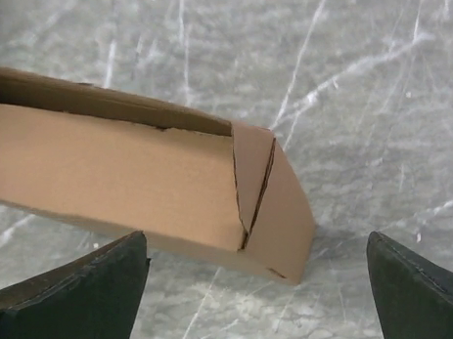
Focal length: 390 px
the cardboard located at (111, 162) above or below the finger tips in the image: above
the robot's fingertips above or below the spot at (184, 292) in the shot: above
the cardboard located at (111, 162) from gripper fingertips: 11.1cm
